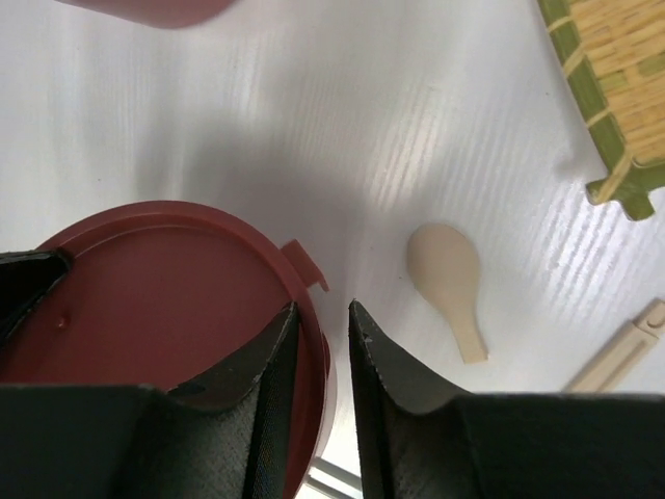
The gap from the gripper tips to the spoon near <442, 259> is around 0.083 metres.
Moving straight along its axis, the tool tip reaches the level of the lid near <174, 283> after 0.020 metres.
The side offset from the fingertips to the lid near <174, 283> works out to 0.063 metres to the left.
